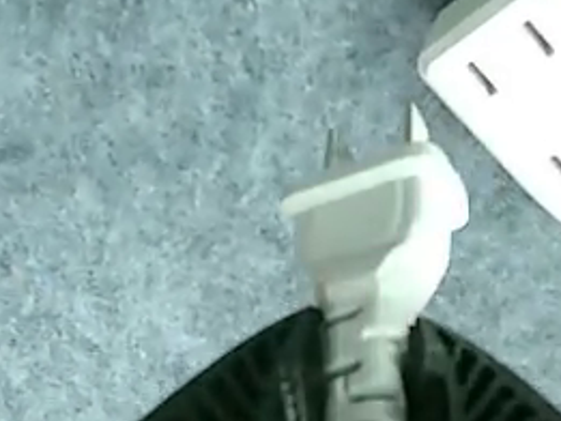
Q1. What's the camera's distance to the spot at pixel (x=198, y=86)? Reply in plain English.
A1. About 194mm.

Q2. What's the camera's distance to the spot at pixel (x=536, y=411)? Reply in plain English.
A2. About 102mm.

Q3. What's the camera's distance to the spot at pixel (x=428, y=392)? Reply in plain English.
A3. About 111mm.

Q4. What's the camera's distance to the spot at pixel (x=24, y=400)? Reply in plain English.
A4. About 255mm.

